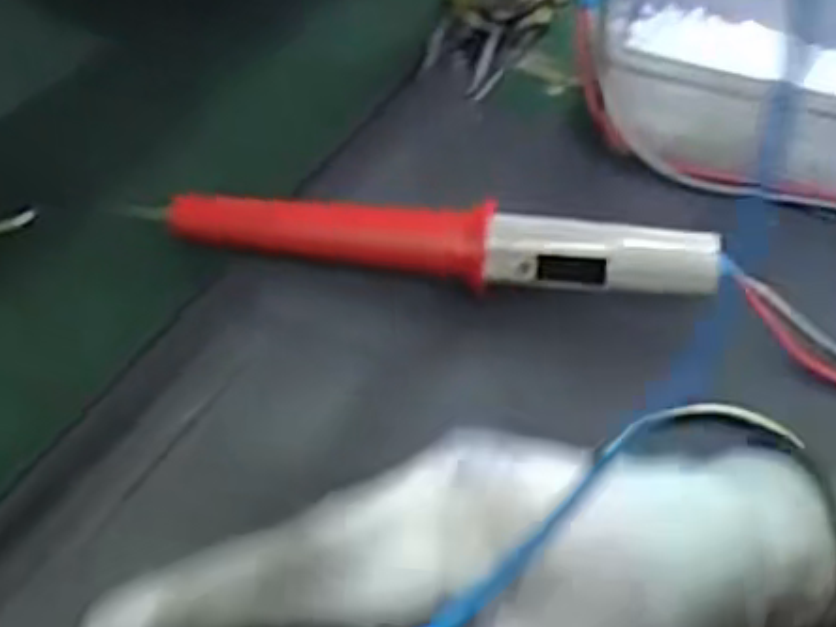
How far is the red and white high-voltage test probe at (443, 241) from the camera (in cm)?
50.4
